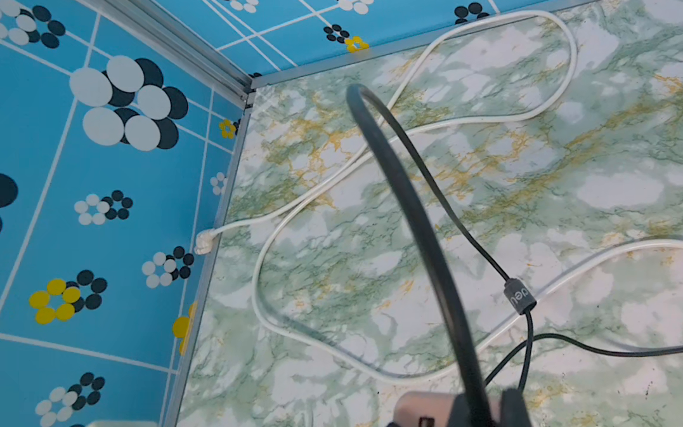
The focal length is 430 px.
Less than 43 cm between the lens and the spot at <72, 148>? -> Nope
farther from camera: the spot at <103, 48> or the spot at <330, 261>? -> The spot at <103, 48>
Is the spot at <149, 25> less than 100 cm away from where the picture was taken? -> Yep
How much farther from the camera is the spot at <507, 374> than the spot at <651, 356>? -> 7.2 cm
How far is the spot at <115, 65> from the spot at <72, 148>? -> 12.1 cm
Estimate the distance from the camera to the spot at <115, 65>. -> 67.6 cm
